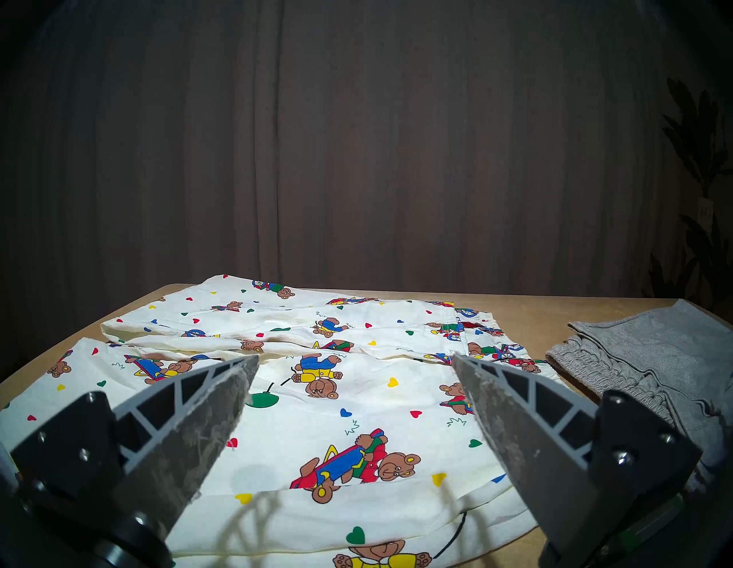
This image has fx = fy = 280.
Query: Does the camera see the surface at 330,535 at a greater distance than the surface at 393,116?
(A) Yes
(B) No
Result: (B)
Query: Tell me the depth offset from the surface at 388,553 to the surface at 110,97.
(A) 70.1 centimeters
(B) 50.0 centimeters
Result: (A)
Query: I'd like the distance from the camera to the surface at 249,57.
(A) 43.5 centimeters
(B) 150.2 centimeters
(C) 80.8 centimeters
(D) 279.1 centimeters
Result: (C)
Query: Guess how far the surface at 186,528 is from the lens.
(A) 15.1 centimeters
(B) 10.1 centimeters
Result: (B)
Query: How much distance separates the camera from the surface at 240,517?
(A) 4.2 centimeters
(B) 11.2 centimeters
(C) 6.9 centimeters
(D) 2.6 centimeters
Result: (B)
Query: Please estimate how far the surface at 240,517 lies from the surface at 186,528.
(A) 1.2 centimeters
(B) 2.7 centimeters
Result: (B)
